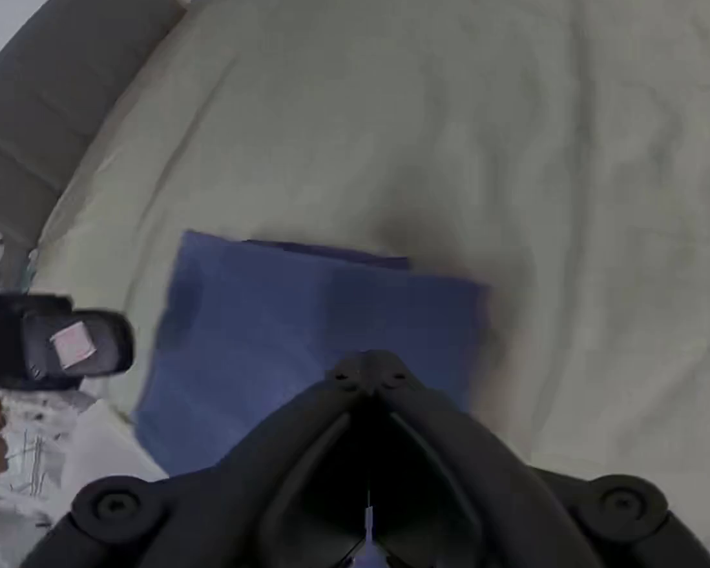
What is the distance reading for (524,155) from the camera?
224 mm

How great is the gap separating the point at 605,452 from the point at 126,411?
383 mm

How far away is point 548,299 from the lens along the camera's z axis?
191 mm

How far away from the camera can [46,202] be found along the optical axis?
2.181ft

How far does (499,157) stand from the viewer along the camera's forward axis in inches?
9.16

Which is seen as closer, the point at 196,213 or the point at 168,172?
the point at 196,213

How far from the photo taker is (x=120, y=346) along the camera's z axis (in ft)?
0.51

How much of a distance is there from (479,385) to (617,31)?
315 millimetres

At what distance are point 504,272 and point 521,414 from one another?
83 mm

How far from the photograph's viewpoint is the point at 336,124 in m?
0.32

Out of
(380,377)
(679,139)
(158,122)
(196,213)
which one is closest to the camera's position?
(380,377)

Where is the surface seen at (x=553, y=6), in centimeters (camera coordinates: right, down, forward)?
(19.9, -26.2, 25.0)

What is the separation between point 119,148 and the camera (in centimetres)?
57.7

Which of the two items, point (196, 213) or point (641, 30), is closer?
point (641, 30)

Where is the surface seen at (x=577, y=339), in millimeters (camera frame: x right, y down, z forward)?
(119, 35, 177)

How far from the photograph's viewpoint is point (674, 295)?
0.509ft

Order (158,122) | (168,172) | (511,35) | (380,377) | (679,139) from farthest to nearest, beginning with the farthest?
1. (158,122)
2. (168,172)
3. (511,35)
4. (679,139)
5. (380,377)

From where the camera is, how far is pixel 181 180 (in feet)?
1.34

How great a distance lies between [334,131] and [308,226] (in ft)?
0.32

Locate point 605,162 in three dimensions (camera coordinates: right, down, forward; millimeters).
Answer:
(165, -72, 194)

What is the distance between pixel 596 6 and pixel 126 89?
1.06m

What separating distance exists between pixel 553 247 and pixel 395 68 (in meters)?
0.23

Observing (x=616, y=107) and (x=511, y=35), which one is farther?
(x=511, y=35)
